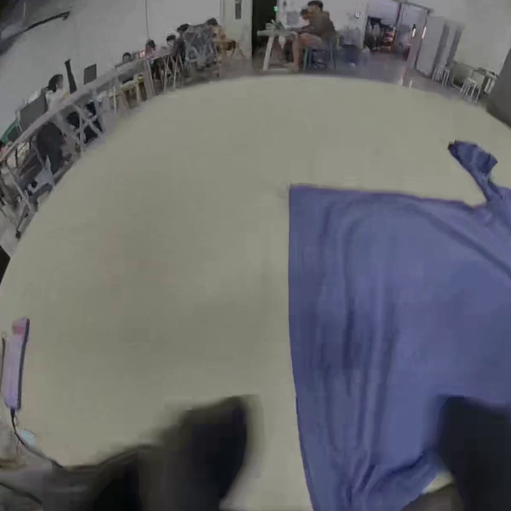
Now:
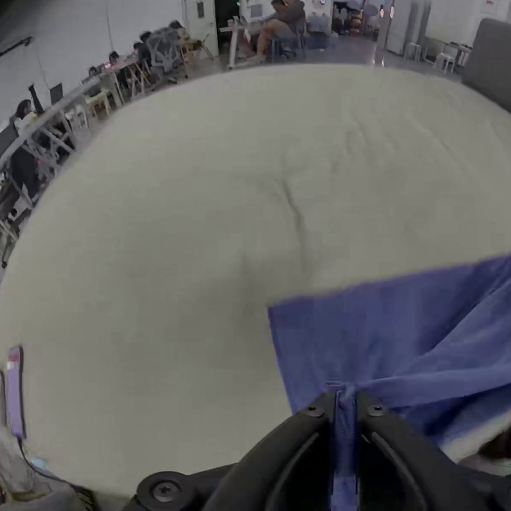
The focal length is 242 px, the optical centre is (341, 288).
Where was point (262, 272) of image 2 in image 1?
[281, 282]
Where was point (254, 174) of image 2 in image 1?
[280, 184]
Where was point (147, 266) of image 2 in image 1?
[166, 262]
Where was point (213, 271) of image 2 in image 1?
[233, 276]
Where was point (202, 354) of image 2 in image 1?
[214, 356]
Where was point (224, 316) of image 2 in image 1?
[240, 321]
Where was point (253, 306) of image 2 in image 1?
[270, 315]
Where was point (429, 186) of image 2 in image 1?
[449, 214]
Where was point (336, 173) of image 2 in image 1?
[360, 192]
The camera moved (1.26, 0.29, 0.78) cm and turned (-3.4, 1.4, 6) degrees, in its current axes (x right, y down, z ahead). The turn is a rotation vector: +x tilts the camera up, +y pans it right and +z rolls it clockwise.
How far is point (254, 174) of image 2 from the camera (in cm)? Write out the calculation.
Same point in image 1: (280, 184)
Lens distortion: too large to triangulate
Estimated depth ≈ 34.3 cm
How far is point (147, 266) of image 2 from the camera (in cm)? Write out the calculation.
Same point in image 1: (166, 262)
Lens distortion: too large to triangulate
Estimated depth ≈ 24.9 cm
